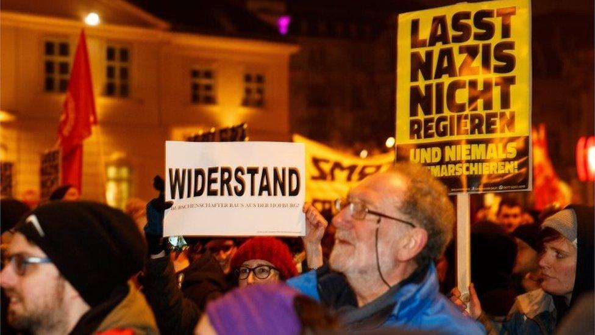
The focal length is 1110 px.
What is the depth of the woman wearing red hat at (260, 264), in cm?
652.0
